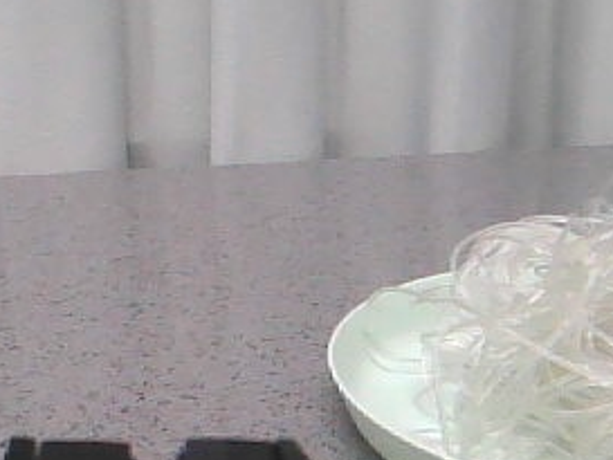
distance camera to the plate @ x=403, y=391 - 38.0 centimetres.
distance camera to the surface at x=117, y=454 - 10.8 centimetres.
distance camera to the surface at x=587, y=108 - 78.2 centimetres.
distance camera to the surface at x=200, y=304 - 48.0 centimetres.
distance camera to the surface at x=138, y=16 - 73.0 centimetres.
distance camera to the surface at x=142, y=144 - 76.3 centimetres.
